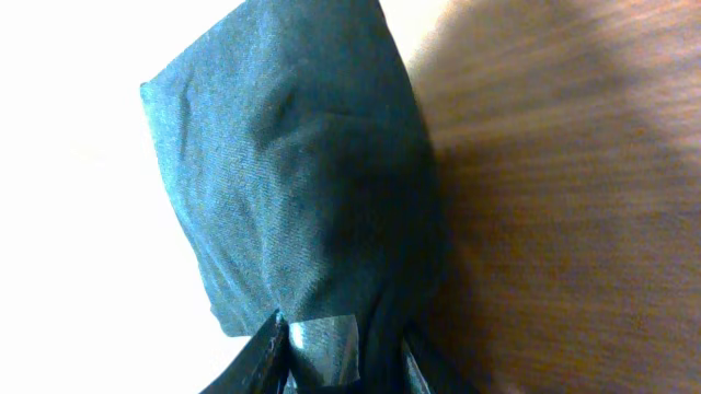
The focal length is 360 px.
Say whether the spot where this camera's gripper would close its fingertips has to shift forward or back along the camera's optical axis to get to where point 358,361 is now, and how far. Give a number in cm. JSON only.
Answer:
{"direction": "back", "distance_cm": 1.7}

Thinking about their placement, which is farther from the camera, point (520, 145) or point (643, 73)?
point (520, 145)

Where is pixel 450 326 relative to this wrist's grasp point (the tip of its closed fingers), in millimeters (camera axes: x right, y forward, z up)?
(38, 36, -13)

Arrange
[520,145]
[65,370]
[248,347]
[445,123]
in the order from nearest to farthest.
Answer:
[248,347], [520,145], [445,123], [65,370]

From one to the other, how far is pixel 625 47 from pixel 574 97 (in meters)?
0.02

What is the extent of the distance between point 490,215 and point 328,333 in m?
0.08

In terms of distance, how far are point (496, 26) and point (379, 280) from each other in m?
0.11

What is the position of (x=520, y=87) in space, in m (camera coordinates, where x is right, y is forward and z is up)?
(0.061, 0.124, 0.038)

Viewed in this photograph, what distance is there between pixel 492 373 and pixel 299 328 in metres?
0.08

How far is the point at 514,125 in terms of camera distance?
12.3 cm

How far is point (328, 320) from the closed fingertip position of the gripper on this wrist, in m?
0.02

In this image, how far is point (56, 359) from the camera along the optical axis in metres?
0.27

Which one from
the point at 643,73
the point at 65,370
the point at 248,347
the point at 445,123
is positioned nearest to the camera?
the point at 248,347

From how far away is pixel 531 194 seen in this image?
0.12m

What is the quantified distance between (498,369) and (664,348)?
0.04 meters

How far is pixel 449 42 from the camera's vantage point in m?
0.15

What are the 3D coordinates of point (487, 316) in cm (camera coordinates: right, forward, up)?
(4.8, 12.1, -4.1)

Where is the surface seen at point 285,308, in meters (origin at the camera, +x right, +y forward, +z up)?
(-0.014, 0.083, -0.026)

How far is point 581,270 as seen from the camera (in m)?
0.10

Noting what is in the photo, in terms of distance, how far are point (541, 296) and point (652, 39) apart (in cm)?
7.9

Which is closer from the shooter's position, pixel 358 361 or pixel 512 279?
pixel 358 361

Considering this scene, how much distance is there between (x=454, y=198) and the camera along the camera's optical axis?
13.7 cm

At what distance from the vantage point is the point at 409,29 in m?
0.17

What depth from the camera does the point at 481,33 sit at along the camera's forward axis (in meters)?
0.14

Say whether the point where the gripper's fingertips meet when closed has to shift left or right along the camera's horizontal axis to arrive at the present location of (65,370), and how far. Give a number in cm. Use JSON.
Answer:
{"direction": "left", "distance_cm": 21.4}

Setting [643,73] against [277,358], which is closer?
[277,358]

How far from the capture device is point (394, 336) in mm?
83
